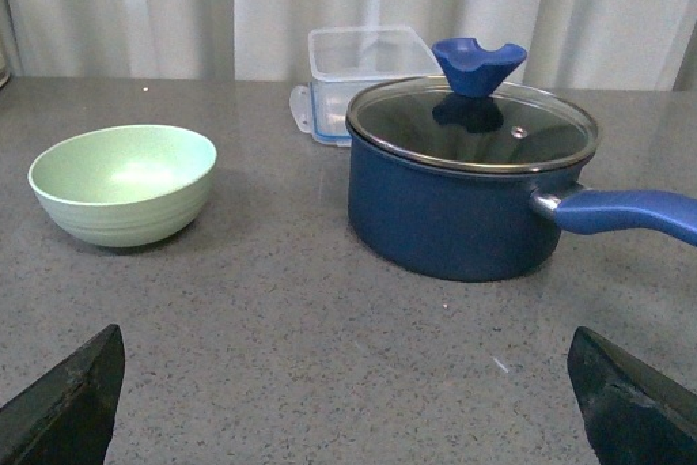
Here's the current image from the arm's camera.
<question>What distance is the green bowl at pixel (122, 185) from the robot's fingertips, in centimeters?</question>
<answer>38.5 cm</answer>
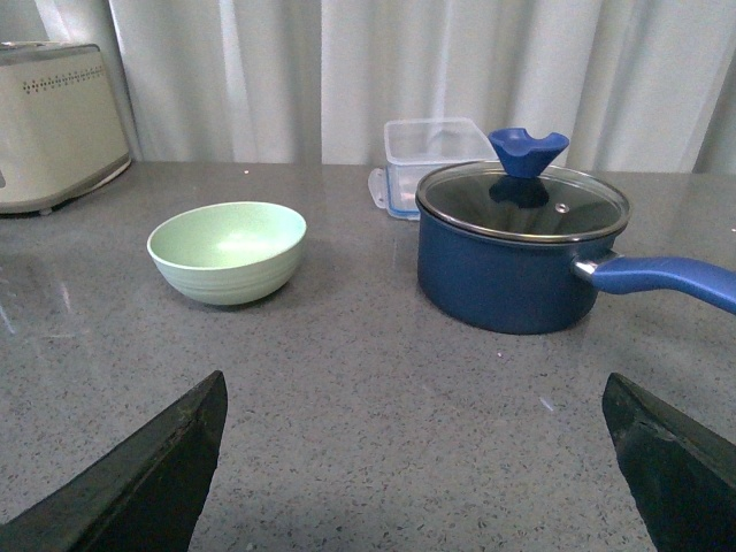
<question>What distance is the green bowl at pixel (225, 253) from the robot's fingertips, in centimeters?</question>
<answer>38.6 cm</answer>
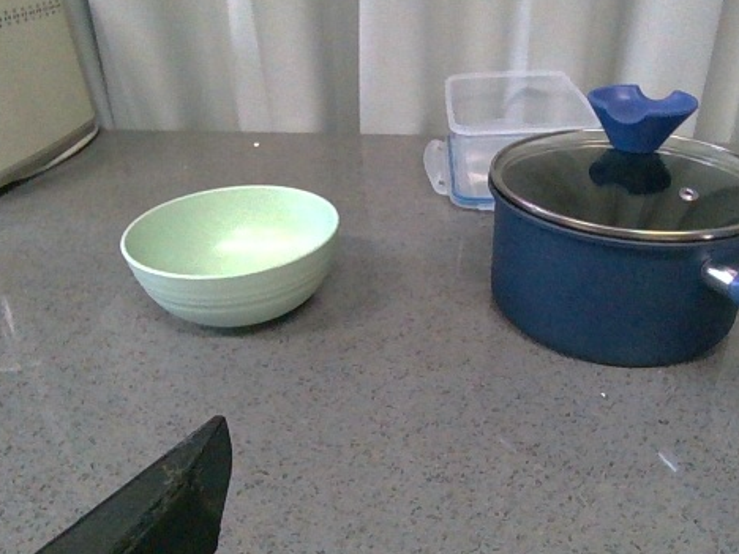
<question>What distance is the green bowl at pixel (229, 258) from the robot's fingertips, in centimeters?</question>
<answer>38.5 cm</answer>
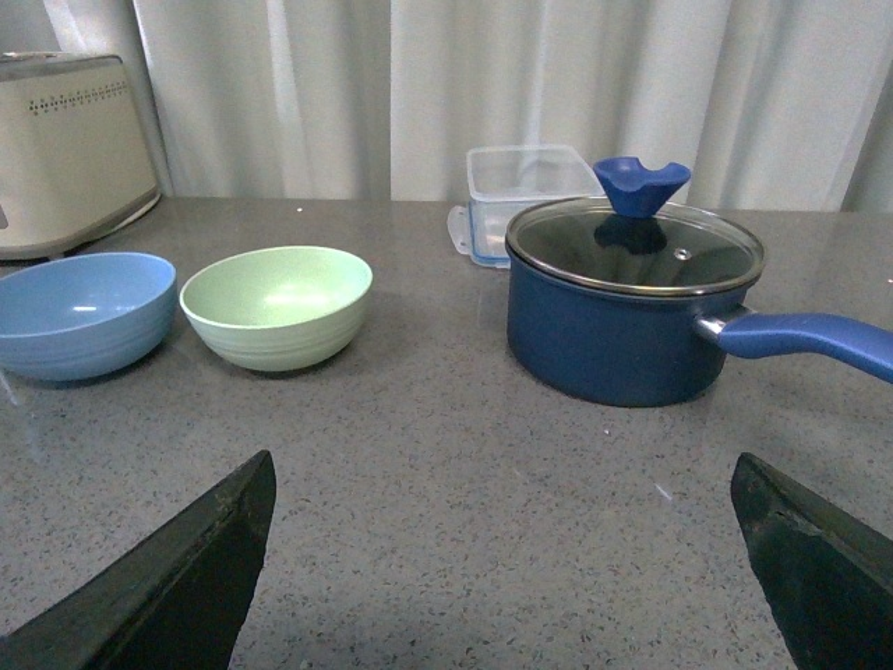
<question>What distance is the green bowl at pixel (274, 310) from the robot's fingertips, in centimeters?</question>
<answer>38.4 cm</answer>
